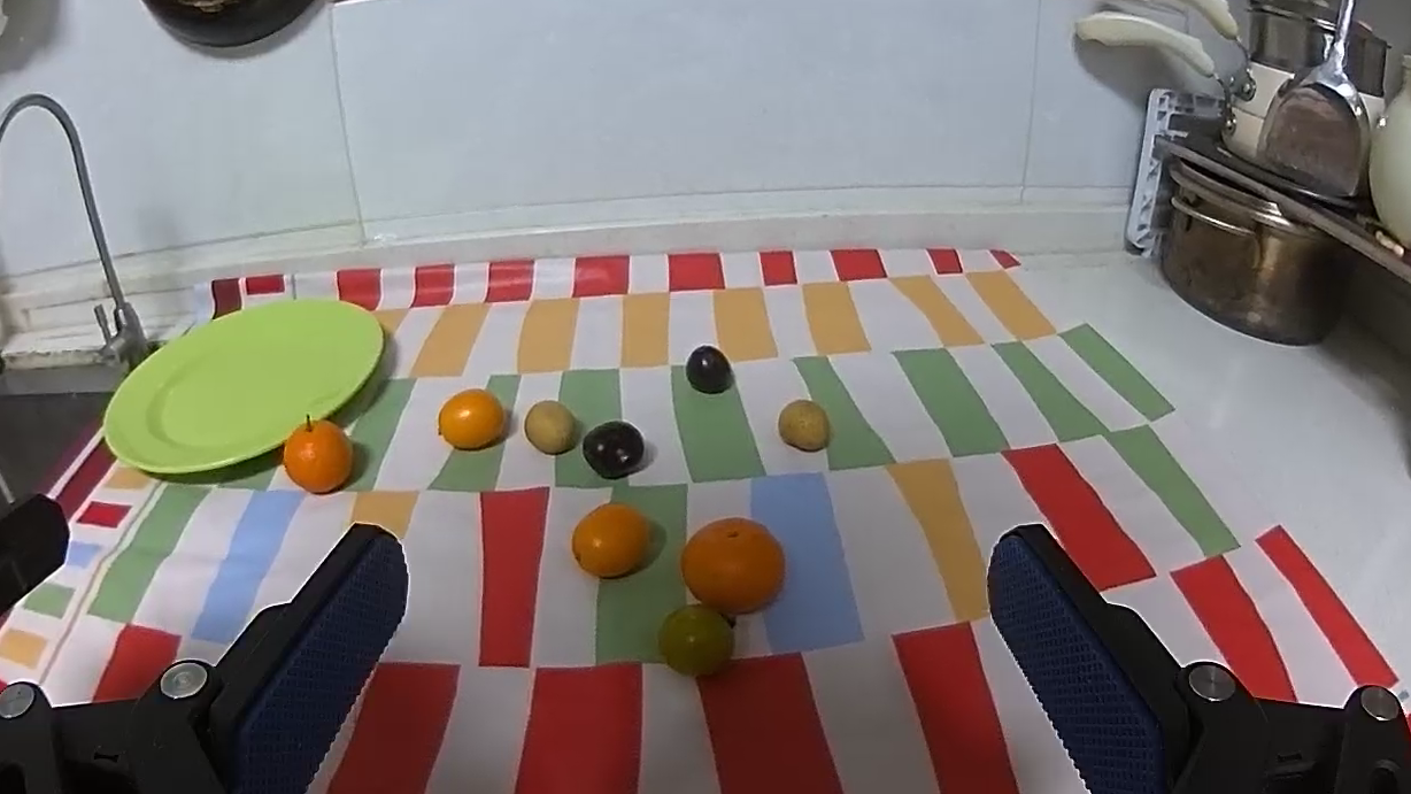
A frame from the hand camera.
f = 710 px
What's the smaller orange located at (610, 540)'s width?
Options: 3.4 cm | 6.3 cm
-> 3.4 cm
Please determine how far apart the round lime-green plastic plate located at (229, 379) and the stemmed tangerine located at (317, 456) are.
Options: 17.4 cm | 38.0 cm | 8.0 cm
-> 17.4 cm
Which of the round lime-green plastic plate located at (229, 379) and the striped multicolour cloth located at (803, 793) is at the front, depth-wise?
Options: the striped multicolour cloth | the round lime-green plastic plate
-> the striped multicolour cloth
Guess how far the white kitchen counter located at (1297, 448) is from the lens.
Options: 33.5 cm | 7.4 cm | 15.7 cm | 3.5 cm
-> 33.5 cm
